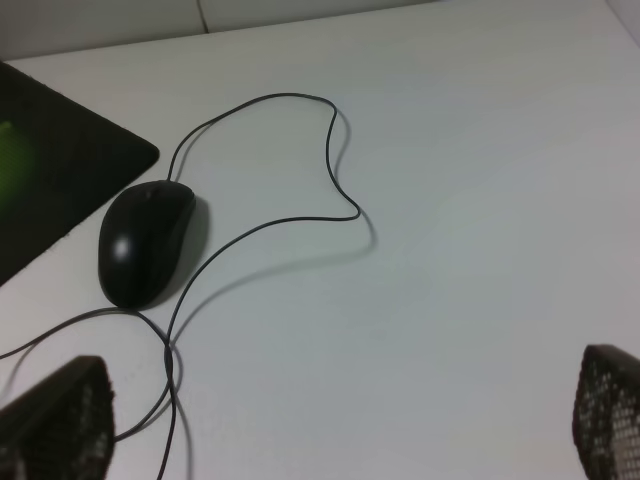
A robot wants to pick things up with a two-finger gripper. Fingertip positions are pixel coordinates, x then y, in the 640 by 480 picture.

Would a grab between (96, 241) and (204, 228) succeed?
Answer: Yes

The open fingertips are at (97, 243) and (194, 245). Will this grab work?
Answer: Yes

